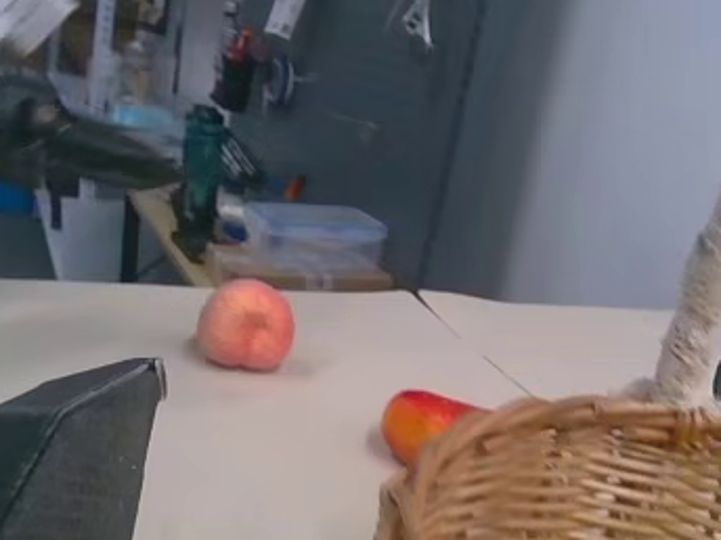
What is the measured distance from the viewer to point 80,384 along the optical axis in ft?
0.28

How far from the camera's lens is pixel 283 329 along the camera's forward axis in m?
0.52

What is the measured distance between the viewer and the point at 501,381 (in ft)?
1.95

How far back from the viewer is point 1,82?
16.21 inches

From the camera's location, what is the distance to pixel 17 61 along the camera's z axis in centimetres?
42.1

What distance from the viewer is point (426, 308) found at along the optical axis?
74.6cm

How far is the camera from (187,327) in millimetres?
593

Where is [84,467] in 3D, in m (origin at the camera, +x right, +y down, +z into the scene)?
(-0.026, 0.019, 0.077)

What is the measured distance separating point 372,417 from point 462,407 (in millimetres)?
105

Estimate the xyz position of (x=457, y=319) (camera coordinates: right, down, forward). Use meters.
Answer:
(0.086, 0.043, 0.718)

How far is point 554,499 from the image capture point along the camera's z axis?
0.970 ft

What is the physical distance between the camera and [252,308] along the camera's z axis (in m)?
0.51

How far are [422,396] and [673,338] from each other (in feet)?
0.54

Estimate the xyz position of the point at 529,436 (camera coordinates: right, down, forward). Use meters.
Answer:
(0.060, 0.059, 0.285)
